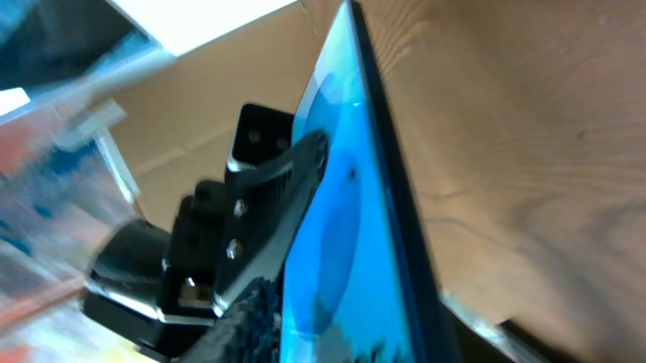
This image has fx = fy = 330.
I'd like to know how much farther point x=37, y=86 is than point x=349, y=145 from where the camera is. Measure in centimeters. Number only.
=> 68.0
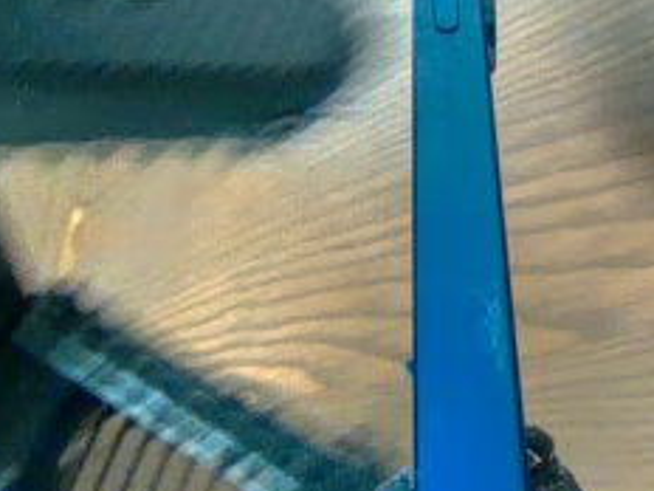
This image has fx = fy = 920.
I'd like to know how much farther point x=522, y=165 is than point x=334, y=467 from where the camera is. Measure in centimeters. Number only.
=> 17.3
